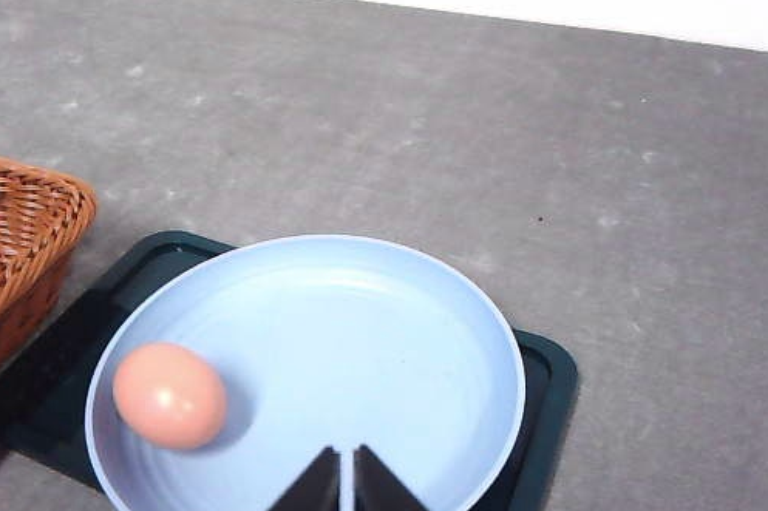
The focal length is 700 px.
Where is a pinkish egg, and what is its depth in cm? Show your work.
Location: (170, 400)
Edges: (120, 363), (220, 429)
Size in pixels = √((220 − 120)² + (429 − 363)²) = 120 px
Real size ≈ 5.3 cm
Distance from the camera = focal length × real size / size in pixels = 700 × 5.3 / 120 = 30.9 cm
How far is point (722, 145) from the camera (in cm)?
50.2
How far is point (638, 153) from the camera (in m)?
0.499
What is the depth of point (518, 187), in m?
0.475
